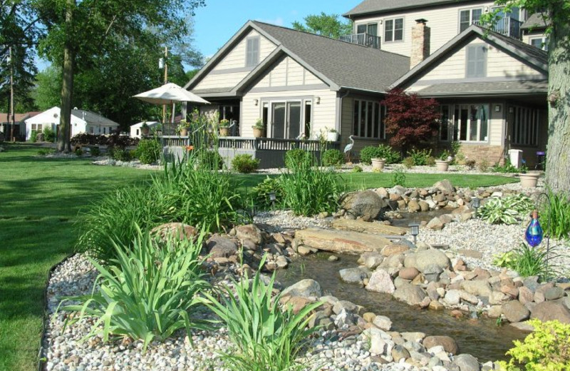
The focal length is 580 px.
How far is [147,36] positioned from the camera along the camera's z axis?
92.9ft

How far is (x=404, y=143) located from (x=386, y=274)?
51.8 ft

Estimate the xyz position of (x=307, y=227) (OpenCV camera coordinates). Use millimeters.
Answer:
(364, 677, 9352)

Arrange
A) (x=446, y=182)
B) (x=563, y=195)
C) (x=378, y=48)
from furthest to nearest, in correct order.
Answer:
(x=378, y=48)
(x=446, y=182)
(x=563, y=195)

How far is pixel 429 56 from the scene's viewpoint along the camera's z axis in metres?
22.0

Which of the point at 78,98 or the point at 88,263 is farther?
the point at 78,98

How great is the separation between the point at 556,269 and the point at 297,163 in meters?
5.00

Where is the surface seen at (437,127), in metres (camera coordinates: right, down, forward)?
(5.81, -2.22, 22.00)

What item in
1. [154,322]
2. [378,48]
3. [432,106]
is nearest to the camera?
[154,322]

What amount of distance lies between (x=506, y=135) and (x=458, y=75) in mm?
2901

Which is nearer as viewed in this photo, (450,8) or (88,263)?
(88,263)

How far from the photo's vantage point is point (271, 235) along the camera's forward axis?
8.55 meters

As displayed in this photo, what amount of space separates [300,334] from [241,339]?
41cm

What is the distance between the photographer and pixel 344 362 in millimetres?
3959

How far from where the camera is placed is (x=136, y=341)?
4.23 meters

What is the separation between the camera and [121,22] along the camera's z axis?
2642 centimetres

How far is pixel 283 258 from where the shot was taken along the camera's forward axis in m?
7.71

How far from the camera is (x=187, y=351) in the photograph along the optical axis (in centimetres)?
407

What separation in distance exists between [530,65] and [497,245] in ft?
45.6

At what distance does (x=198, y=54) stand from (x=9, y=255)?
67.2 metres

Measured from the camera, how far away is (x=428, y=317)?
5891 millimetres

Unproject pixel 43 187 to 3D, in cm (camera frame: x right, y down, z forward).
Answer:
(-506, 5, 1208)

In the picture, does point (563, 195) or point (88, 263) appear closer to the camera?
point (88, 263)
